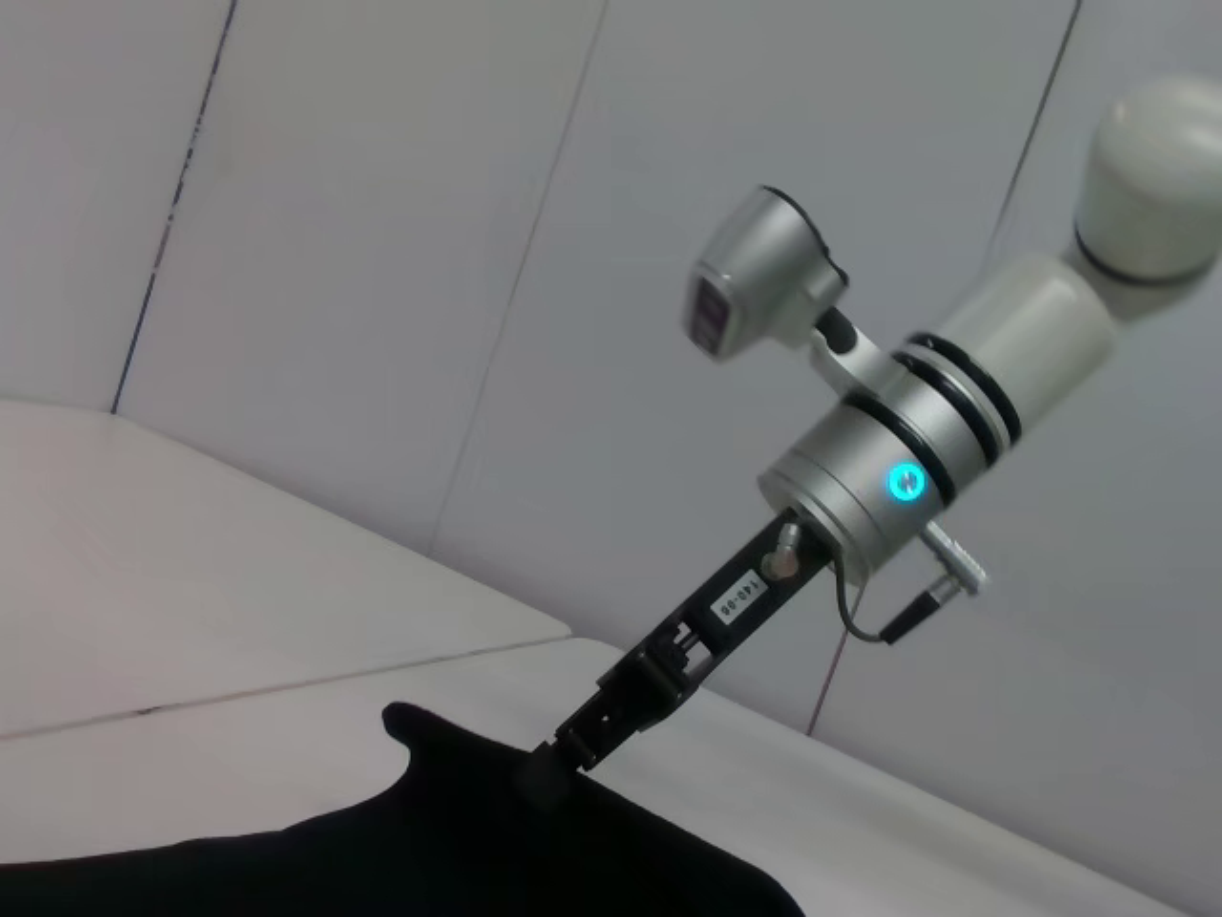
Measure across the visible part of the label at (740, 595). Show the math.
Real size ≈ 2.5 cm
Edges: (718, 618), (759, 577)
Size in pixels = √((759 - 718)² + (618 - 577)²) = 58 px
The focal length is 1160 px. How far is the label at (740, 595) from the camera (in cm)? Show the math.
Distance = focal length × real size / size in pixels = 1160 × 2.5 / 58 = 50.0 cm
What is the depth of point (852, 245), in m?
0.91
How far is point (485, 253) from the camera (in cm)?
102.8
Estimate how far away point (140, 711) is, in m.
0.54
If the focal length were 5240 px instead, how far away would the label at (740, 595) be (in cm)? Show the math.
Distance = focal length × real size / size in pixels = 5240 × 2.5 / 58 = 225.9 cm
